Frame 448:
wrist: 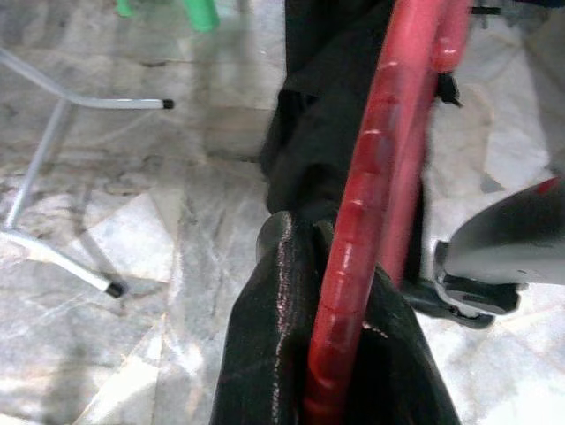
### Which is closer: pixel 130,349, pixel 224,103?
pixel 130,349

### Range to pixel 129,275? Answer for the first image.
approx. 82 cm

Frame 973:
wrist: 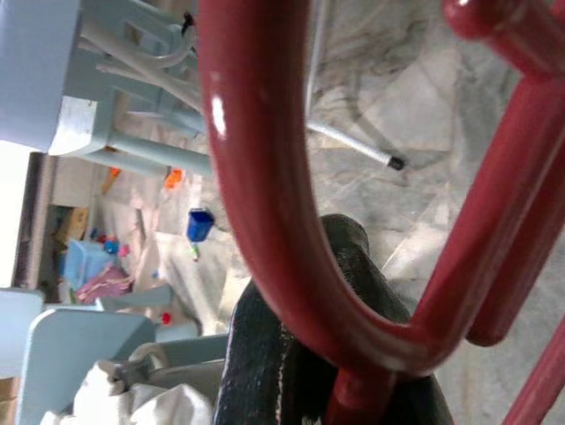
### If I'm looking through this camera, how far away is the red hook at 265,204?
approx. 5 cm

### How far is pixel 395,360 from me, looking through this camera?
approx. 7 cm

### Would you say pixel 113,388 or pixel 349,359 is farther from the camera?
pixel 113,388

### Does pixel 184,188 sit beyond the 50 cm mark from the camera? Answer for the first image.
yes

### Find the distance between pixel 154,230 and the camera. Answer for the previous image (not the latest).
approx. 86 cm

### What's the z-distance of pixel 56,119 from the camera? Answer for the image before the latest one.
approx. 82 cm

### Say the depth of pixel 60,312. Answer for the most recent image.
approx. 55 cm

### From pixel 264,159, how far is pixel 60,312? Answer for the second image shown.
approx. 64 cm

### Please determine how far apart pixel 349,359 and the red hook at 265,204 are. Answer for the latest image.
approx. 4 cm

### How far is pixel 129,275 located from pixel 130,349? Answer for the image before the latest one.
approx. 17 cm

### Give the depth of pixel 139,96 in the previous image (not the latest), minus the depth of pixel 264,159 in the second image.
96 cm

